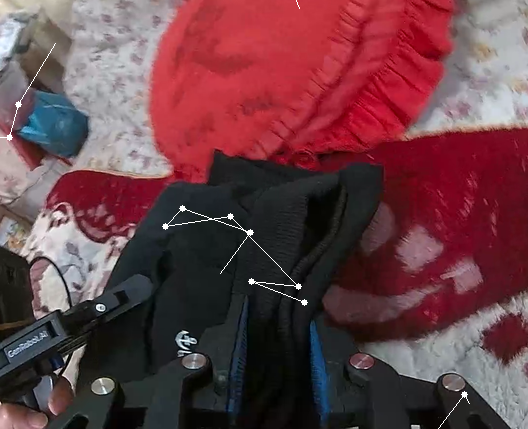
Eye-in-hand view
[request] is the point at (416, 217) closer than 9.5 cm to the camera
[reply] no
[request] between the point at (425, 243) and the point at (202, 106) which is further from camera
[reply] the point at (202, 106)
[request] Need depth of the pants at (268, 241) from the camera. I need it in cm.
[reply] around 13.1 cm
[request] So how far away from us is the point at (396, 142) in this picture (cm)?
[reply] around 18.9 cm
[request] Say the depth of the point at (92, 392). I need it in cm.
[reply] around 6.0 cm
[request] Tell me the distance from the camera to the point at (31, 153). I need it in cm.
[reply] around 86.6 cm
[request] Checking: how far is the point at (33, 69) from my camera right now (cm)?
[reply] around 92.5 cm
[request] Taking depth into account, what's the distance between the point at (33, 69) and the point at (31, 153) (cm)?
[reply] around 43.9 cm
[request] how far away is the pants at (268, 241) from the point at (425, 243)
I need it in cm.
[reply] around 7.5 cm
